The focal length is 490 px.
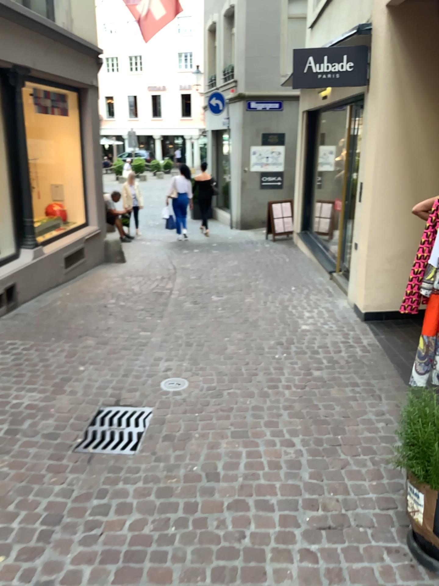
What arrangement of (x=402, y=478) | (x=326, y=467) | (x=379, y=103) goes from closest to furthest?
(x=402, y=478)
(x=326, y=467)
(x=379, y=103)

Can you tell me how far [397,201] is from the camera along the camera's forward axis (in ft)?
15.2

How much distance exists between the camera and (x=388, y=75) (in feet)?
14.4

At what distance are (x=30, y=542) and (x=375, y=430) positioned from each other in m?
1.94

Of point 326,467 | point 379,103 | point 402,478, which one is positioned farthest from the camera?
point 379,103

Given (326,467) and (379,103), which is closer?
(326,467)

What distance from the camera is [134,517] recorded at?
2254 mm

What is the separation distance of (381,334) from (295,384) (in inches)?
56.7

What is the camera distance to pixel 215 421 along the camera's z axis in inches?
122

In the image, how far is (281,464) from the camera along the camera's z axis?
2.63 metres

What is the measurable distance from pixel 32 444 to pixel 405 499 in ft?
6.63

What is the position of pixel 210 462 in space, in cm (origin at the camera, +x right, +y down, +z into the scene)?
(-4, 95, 267)

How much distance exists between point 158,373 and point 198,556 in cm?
191

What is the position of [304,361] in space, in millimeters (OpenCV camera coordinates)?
(689, 605, 3979)

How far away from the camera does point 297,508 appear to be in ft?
7.51

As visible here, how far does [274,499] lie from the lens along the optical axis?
92.7 inches

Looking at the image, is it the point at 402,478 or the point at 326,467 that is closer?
the point at 402,478

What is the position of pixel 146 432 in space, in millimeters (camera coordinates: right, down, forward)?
(-440, 890, 3010)

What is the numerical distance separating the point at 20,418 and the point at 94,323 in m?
1.89

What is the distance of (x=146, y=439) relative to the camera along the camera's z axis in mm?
2932

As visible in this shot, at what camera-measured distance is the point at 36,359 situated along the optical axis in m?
4.02

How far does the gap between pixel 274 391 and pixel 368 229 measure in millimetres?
2068
